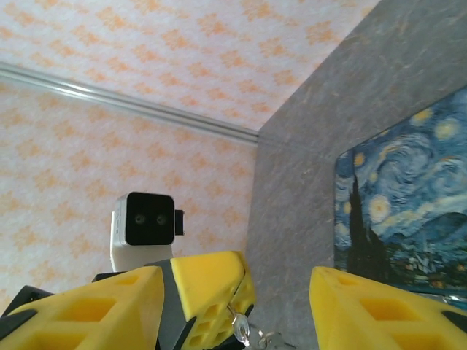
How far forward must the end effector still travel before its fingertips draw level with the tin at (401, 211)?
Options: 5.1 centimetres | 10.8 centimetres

10.8 centimetres

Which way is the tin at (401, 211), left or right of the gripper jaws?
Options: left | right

right

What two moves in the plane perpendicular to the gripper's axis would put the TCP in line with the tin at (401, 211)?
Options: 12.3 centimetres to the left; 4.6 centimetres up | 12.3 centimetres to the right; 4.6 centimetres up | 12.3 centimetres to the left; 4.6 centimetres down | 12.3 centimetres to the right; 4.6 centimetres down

12.3 centimetres to the right; 4.6 centimetres down

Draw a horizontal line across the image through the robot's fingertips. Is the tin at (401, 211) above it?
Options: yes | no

yes

